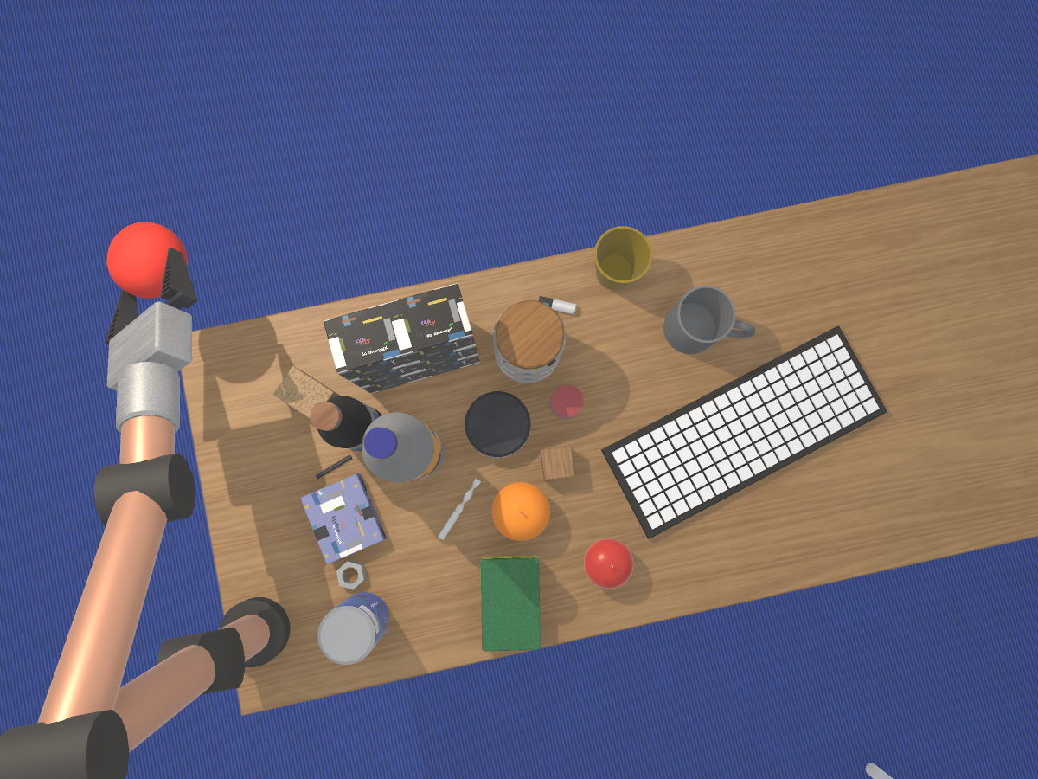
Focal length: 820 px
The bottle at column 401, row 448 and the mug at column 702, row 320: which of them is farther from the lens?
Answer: The mug.
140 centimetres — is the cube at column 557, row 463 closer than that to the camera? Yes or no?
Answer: Yes.
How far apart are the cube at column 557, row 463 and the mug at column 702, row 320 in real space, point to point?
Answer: About 27.7 centimetres.
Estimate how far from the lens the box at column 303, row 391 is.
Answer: About 104.6 centimetres.
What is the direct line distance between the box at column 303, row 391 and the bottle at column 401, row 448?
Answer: About 26.9 centimetres.
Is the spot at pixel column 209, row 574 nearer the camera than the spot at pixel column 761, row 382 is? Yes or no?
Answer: No.
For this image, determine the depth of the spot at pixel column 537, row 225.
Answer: About 206.5 centimetres.
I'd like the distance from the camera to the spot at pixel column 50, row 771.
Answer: About 55.8 centimetres.
